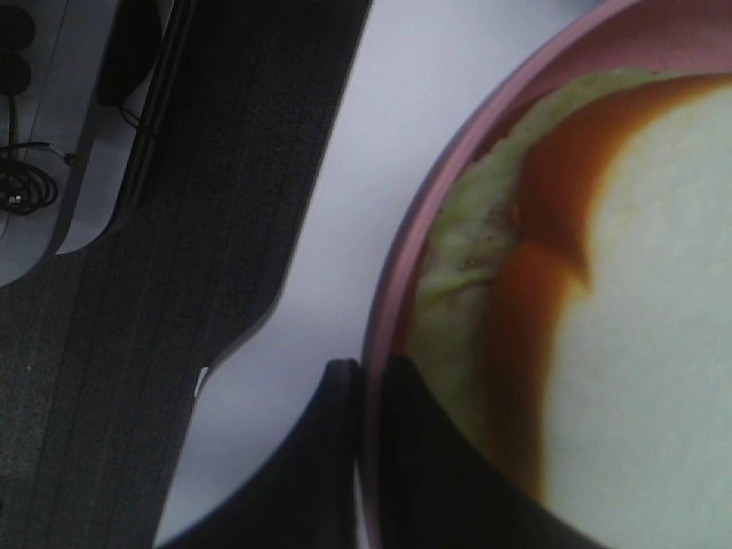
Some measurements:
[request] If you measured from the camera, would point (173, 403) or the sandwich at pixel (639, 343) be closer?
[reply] Closer: the sandwich at pixel (639, 343)
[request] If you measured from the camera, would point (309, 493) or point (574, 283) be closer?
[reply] Closer: point (309, 493)
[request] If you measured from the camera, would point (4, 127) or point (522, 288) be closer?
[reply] Closer: point (522, 288)
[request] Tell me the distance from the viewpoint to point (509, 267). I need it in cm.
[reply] It's roughly 11.9 centimetres from the lens.
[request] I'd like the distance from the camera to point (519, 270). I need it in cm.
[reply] It's 11.6 centimetres away.
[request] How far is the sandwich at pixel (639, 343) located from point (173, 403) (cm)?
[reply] Estimated: 96.9 centimetres.
